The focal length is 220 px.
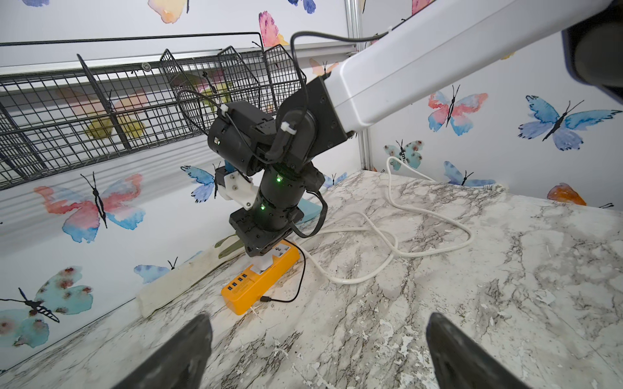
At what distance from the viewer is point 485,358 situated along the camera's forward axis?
0.200 ft

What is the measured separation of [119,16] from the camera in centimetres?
38.8

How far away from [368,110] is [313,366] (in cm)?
29.2

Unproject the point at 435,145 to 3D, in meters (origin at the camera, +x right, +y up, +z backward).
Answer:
(0.381, 0.156, -0.690)

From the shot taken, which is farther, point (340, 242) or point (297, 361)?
point (340, 242)

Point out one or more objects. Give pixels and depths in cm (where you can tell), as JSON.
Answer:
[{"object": "grey-white charger block", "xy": [262, 261], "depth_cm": 41.8}, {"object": "orange power strip", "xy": [260, 284], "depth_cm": 38.9}, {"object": "white cord", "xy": [413, 253]}]

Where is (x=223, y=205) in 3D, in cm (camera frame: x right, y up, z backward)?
(-24.0, -1.8, -57.5)

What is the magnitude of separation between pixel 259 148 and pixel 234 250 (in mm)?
343

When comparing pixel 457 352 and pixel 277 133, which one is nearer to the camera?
pixel 457 352

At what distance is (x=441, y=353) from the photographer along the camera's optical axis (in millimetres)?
72

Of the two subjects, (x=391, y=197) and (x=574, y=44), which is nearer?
(x=574, y=44)

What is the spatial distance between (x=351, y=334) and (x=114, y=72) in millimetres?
553

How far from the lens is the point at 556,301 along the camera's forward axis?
30.2cm

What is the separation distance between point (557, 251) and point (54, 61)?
0.885 meters

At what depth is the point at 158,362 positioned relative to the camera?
0.217 feet

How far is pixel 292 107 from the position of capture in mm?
201

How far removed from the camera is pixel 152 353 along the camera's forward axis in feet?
1.086

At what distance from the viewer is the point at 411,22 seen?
153 millimetres
